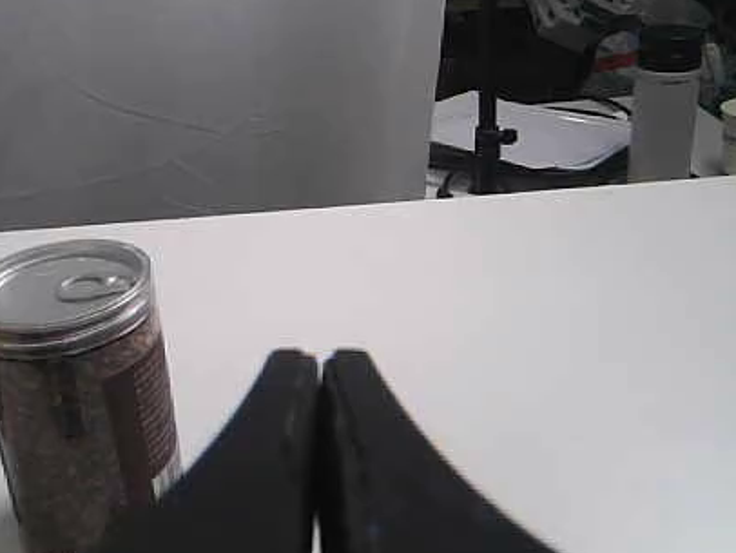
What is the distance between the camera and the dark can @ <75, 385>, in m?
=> The dark can @ <75, 385> sits about 0.345 m away.
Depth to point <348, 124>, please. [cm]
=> 103.2 cm.
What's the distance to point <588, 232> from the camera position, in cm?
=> It's 66.0 cm away.
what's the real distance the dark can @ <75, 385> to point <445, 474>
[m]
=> Straight line: 0.287 m.
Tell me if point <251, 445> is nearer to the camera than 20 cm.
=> Yes.
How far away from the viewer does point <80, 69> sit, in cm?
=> It's about 98.6 cm away.
